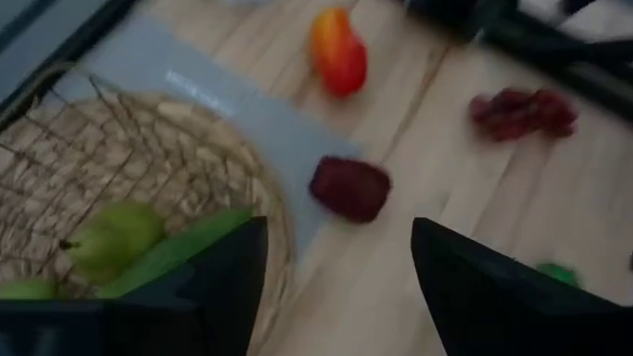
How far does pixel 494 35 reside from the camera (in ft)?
1.592

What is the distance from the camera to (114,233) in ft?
1.005

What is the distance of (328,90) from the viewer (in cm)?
43.2

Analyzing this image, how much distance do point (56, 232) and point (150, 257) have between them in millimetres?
136

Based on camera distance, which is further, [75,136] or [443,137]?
[443,137]

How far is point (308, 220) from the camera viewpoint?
0.404 m

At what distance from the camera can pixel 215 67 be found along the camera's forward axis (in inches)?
17.70

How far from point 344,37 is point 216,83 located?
16.9 cm

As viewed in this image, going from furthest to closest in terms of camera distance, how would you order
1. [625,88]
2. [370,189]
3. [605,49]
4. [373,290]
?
[625,88] → [605,49] → [373,290] → [370,189]

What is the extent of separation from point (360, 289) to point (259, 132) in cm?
21.7

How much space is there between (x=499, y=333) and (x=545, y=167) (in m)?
0.472

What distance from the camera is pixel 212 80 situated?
17.48 inches

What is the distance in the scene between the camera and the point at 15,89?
39.9cm

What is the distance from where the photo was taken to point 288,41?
18.58 inches

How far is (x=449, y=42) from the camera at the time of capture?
1.631 feet

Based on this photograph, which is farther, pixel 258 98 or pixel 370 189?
pixel 258 98

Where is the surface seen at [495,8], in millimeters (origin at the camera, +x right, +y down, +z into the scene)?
(244, -231, 475)

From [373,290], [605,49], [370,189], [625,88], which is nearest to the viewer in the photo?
[370,189]

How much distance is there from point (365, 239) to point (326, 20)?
10.58 inches

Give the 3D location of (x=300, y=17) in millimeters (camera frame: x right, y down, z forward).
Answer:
(-22, -222, 485)

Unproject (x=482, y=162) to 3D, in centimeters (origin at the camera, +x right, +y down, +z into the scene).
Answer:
(21.2, -2.0, 44.8)

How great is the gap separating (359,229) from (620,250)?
12.97 inches

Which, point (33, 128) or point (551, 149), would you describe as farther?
point (551, 149)
